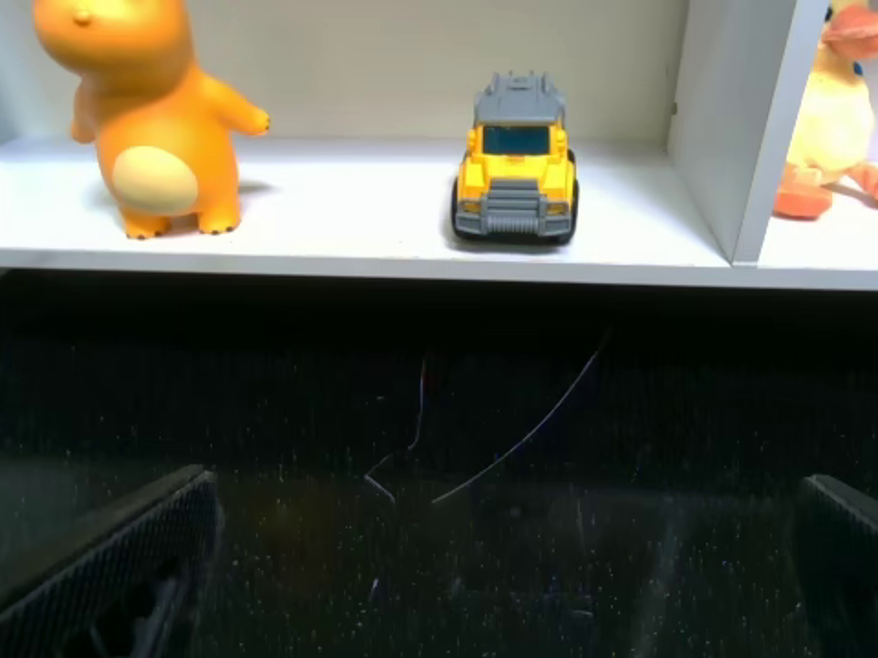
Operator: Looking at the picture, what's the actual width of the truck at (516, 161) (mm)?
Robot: Roughly 55 millimeters
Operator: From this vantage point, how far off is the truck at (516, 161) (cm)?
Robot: Roughly 28.4 centimeters
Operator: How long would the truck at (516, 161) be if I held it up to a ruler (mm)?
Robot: Roughly 81 millimeters
